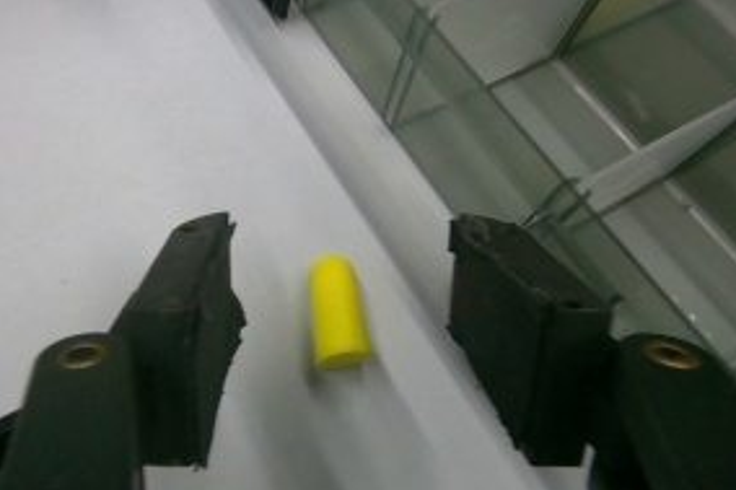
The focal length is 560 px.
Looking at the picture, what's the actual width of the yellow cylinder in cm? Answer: 1.0
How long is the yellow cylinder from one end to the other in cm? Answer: 2.4
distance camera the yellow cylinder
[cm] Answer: 11.7
